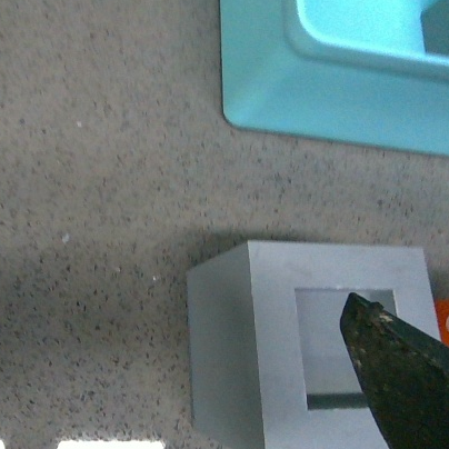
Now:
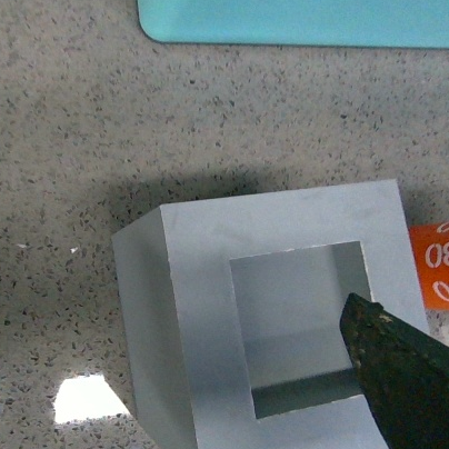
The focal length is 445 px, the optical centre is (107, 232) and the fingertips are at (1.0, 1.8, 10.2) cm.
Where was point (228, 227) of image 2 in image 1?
[295, 264]
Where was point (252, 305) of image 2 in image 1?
[307, 326]
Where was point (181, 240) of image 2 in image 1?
[260, 268]
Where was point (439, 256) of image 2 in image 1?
out of view
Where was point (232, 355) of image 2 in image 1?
[293, 358]
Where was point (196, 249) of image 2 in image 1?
[271, 276]
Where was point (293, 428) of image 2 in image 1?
[335, 423]
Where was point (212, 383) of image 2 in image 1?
[276, 376]
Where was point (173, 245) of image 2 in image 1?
[255, 270]
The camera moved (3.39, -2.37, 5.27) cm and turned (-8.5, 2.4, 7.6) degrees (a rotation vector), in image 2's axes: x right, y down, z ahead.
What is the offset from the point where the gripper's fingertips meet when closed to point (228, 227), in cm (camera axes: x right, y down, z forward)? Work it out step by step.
In image 1: (295, 264)
Lens distortion: small
With the camera's turn undone = (295, 264) rotated by (8.5, -2.4, -7.6) degrees = (272, 174)
Parallax in y = 174 - 227 = -53 px
Pixels from centre = 174 - 232 = -58 px
Depth = (focal length * move down - pixels from centre * move ahead) / parallax = (445 * (-2.37) - (-58) * 5.27) / (-53) = (-1054.65 - (-305.66)) / (-53) = -748.99 / (-53) = 14.1 cm
Right of the camera = (x - centre x) * depth / focal length = (228 - 107) * 14.1 / 445 = 3.8 cm
Down from the camera = (y - centre y) * depth / focal length = (227 - 232) * 14.1 / 445 = -0.2 cm
Offset = (right, down, depth) - fingertips = (3.8, -0.2, 14.1) - (1.0, 1.8, 10.2) = (2.8, -2.0, 3.9) cm
If I closed now, would that point be between the fingertips? no
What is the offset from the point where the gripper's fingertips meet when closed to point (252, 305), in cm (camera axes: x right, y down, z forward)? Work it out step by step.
In image 1: (307, 326)
Lens distortion: small
With the camera's turn undone = (307, 326) rotated by (8.5, -2.4, -7.6) degrees = (288, 233)
Parallax in y = 233 - 305 = -72 px
Pixels from centre = 233 - 232 = 1 px
Depth = (focal length * move down - pixels from centre * move ahead) / parallax = (445 * (-2.37) - 1 * 5.27) / (-72) = (-1054.65 - 5.27) / (-72) = -1059.92 / (-72) = 14.7 cm
Right of the camera = (x - centre x) * depth / focal length = (252 - 107) * 14.7 / 445 = 4.8 cm
Down from the camera = (y - centre y) * depth / focal length = (305 - 232) * 14.7 / 445 = 2.4 cm
Offset = (right, down, depth) - fingertips = (4.8, 2.4, 14.7) - (1.0, 1.8, 10.2) = (3.8, 0.6, 4.5) cm
If I closed now, would that point be between the fingertips? no
